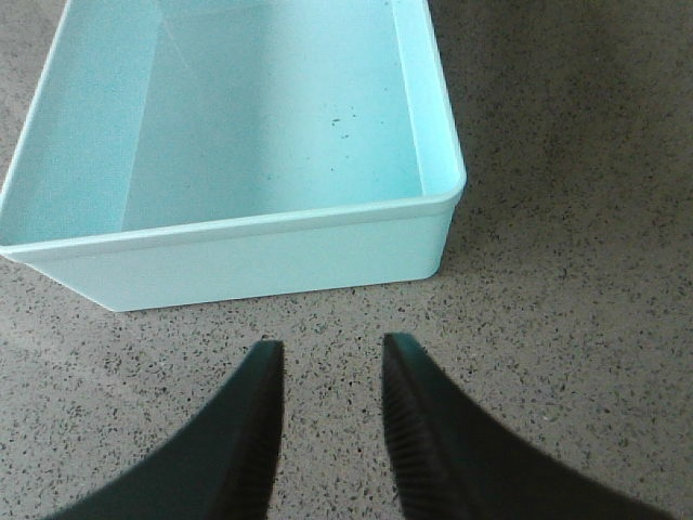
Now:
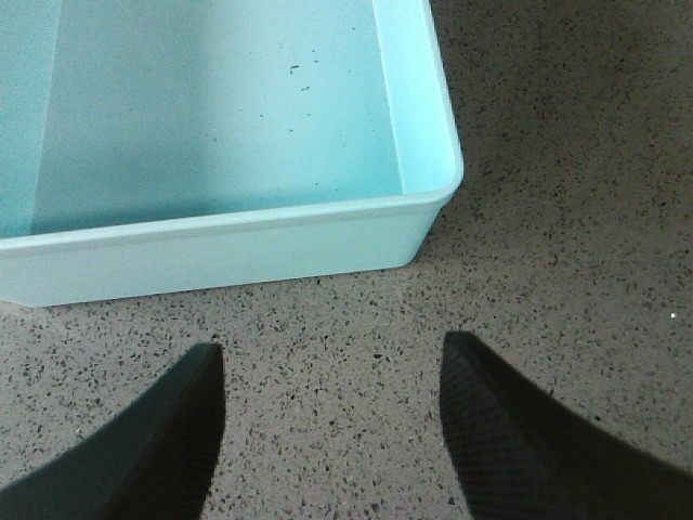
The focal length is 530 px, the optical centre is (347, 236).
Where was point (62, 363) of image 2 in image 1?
[136, 358]
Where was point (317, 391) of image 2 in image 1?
[351, 384]
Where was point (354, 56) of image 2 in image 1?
[386, 110]
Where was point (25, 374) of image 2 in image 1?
[105, 367]
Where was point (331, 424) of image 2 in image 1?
[363, 411]
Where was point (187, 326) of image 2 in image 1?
[241, 328]
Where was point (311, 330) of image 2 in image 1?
[346, 332]
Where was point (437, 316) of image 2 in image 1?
[458, 321]
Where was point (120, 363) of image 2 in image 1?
[184, 358]
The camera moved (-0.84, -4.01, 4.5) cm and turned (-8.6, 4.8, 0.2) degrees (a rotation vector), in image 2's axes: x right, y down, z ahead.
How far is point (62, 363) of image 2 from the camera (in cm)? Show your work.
In image 1: (136, 358)
Lens distortion: small
Corrected for the turn = (136, 358) rotated by (8.6, -4.8, -0.2) degrees = (89, 280)
Disparity in y = 280 - 363 = -83 px
Pixels from centre = 280 - 236 = 44 px
Depth = (focal length * move down - pixels from centre * move ahead) / disparity = (530 * (-4.01) - 44 * 4.5) / (-83) = (-2125.3 - 198) / (-83) = -2323.3 / (-83) = 28.0 cm
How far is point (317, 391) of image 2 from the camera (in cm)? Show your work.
In image 1: (351, 384)
Lens distortion: small
Corrected for the turn = (351, 384) rotated by (8.6, -4.8, -0.2) degrees = (307, 301)
Disparity in y = 301 - 391 = -90 px
Pixels from centre = 301 - 236 = 65 px
Depth = (focal length * move down - pixels from centre * move ahead) / disparity = (530 * (-4.01) - 65 * 4.5) / (-90) = (-2125.3 - 292.5) / (-90) = -2417.8 / (-90) = 26.9 cm
